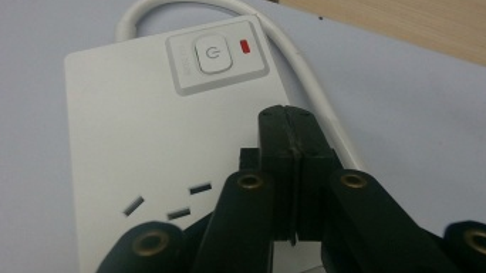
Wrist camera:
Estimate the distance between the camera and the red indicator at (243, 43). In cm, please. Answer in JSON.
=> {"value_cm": 13.1}
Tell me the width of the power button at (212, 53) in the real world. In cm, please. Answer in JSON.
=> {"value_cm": 1.3}
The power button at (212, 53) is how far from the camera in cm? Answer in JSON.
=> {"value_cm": 12.8}
